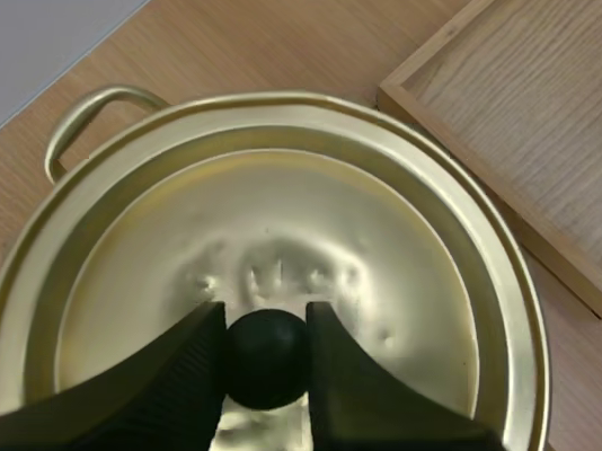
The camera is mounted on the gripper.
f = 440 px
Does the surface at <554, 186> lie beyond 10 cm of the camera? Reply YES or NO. YES.
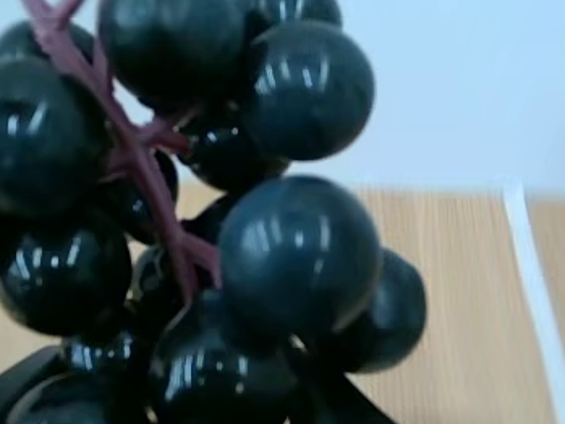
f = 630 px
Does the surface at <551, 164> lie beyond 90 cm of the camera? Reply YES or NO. NO.
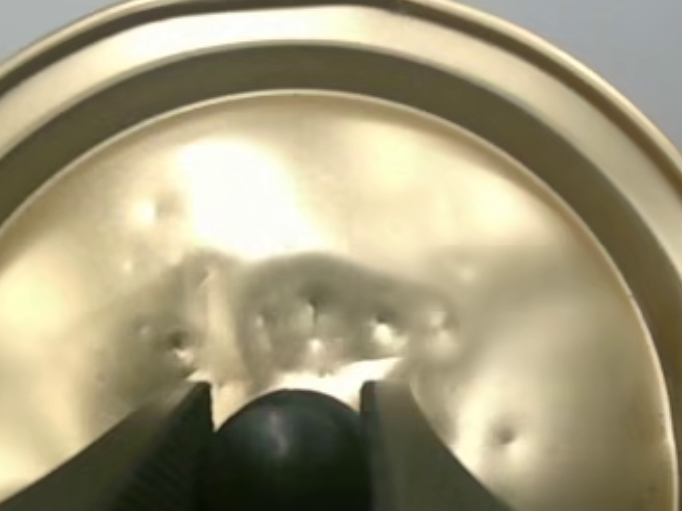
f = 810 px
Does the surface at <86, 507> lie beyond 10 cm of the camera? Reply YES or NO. NO.
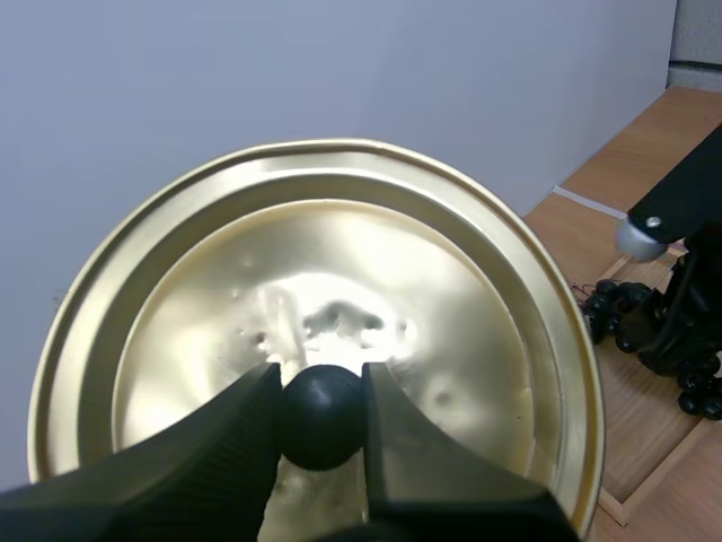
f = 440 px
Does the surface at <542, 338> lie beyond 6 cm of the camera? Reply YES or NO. YES.
